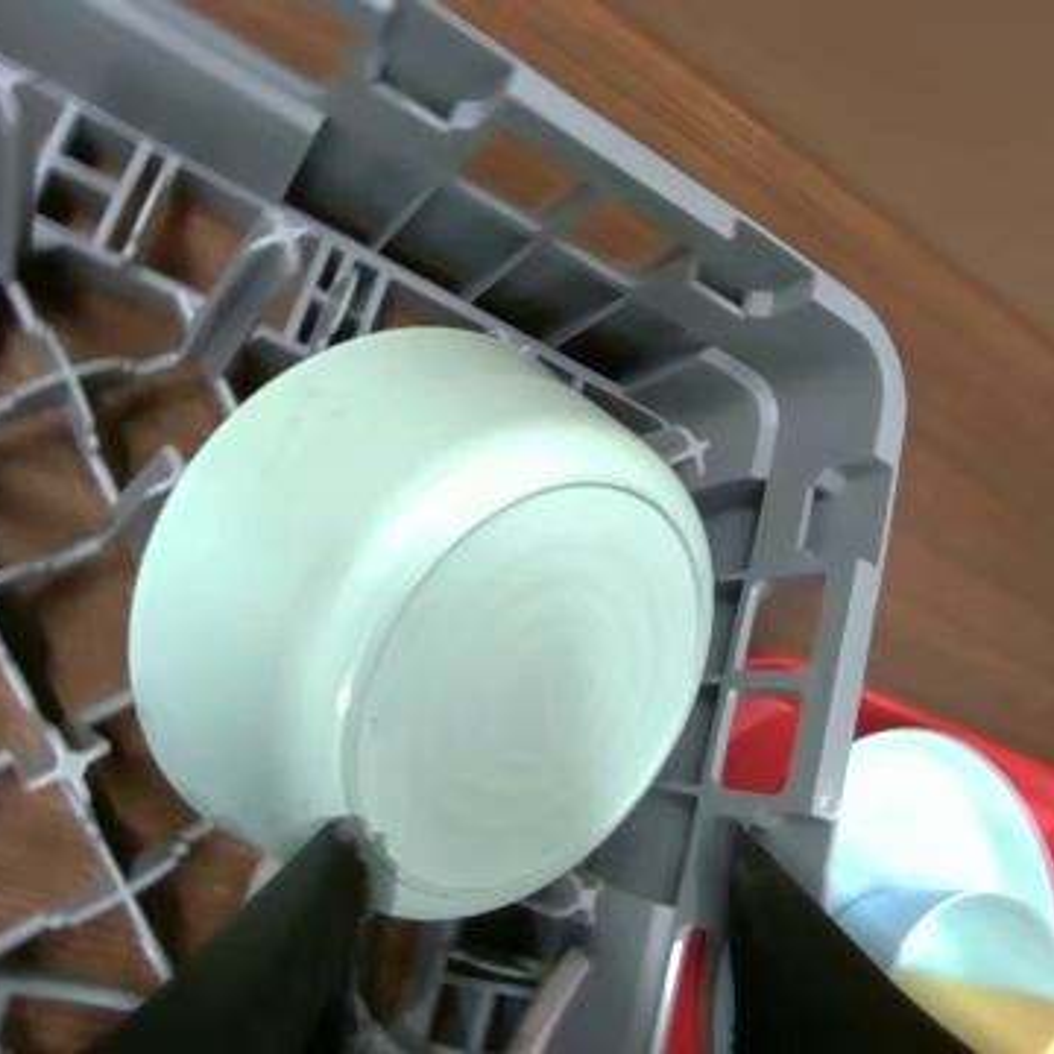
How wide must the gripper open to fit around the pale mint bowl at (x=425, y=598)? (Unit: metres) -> 0.107 metres.
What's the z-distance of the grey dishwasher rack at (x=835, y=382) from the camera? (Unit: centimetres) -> 27.0 centimetres.
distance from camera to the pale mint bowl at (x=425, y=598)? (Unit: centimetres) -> 15.2 centimetres.
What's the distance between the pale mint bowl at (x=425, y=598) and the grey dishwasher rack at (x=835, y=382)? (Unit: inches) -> 6.5 inches.
